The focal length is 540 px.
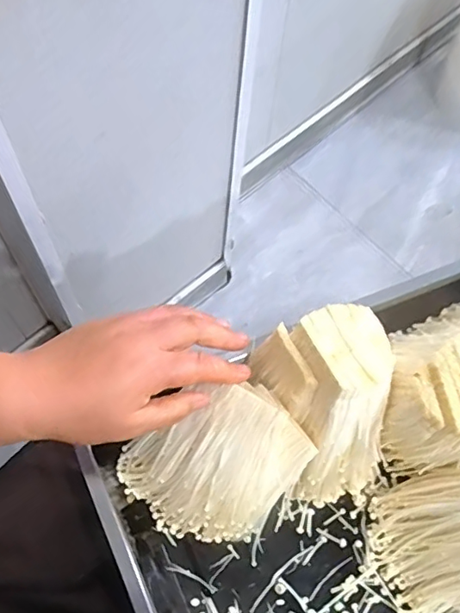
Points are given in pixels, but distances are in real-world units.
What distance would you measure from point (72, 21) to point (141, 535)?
0.493 m

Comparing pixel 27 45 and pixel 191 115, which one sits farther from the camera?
pixel 191 115

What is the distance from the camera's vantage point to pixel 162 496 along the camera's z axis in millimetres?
420

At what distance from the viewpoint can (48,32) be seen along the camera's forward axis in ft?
1.920

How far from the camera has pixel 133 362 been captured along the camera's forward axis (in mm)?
349

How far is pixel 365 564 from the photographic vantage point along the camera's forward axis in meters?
0.418

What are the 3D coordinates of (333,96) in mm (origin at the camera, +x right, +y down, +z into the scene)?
(225, -435, 1439)

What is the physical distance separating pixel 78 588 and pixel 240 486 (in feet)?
0.676

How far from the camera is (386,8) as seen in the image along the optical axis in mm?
1363

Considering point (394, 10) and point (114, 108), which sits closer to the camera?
point (114, 108)

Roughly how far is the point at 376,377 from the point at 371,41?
1.208 meters

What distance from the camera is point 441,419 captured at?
0.378m

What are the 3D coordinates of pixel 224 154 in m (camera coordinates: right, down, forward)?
(-0.015, -0.215, 0.951)

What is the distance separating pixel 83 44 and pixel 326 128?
97.4 cm

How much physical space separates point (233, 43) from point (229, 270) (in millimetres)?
538

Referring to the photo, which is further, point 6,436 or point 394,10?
point 394,10

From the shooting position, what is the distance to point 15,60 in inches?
22.79

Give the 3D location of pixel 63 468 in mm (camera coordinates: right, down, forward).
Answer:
(-164, 161, 494)

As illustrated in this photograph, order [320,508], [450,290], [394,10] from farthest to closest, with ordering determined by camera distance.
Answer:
[394,10] > [450,290] > [320,508]

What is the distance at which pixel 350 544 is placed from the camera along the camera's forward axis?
0.427m

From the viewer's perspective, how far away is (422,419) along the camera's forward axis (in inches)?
15.18

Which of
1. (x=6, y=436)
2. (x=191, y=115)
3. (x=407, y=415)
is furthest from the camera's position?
(x=191, y=115)

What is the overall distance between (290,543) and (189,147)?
614 mm
